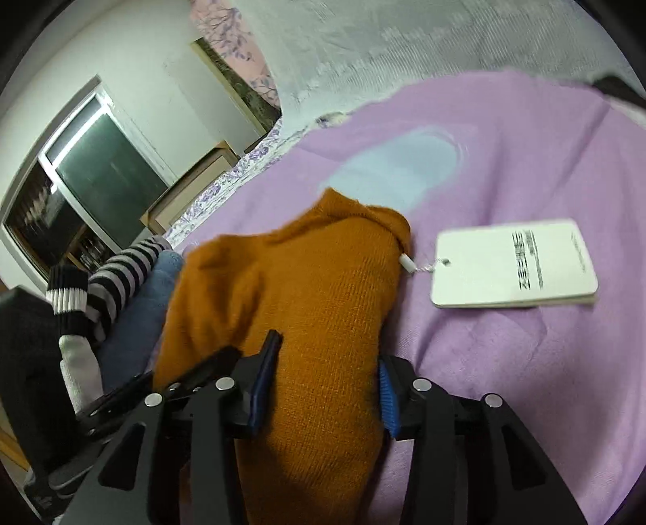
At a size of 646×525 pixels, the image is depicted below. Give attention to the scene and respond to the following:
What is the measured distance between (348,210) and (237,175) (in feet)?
2.041

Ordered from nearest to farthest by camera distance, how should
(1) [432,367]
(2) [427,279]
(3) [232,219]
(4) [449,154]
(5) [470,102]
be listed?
(1) [432,367]
(2) [427,279]
(4) [449,154]
(5) [470,102]
(3) [232,219]

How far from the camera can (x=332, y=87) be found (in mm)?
516

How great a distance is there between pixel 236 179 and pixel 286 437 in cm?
67.7

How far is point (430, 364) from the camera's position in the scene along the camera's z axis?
94mm

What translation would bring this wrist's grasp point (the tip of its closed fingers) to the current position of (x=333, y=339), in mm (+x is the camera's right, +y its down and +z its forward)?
(2, -14, -44)

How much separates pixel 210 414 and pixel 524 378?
0.107m

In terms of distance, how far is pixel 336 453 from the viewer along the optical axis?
61 mm

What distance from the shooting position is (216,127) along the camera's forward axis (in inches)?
44.30

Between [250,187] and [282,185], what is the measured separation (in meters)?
0.117

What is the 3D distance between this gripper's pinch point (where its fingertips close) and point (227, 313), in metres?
0.059

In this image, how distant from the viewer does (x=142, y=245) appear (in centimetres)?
31.5

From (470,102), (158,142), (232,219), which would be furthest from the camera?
(158,142)

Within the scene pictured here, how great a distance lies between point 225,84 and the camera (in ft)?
3.365

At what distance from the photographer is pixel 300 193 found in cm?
29.4

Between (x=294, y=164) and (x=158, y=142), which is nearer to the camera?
(x=294, y=164)

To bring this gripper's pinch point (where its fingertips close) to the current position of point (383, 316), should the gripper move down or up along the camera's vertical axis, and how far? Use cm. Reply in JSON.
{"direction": "up", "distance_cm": 1.9}

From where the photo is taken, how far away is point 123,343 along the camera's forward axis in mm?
208

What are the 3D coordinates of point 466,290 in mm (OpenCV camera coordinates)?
(63, 7, 98)

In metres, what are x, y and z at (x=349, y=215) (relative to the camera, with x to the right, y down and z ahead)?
(0.013, -0.031, 0.129)

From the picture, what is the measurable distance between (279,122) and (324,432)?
85.4 centimetres

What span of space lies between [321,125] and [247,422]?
606 mm

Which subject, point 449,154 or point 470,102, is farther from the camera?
point 470,102

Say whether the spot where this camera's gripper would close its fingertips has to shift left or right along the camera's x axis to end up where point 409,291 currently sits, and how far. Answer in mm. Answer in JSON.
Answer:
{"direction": "right", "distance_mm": 42}

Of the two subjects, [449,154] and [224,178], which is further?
[224,178]

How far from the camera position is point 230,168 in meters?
1.257

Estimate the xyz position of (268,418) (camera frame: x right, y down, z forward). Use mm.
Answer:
(-18, 47, 70)
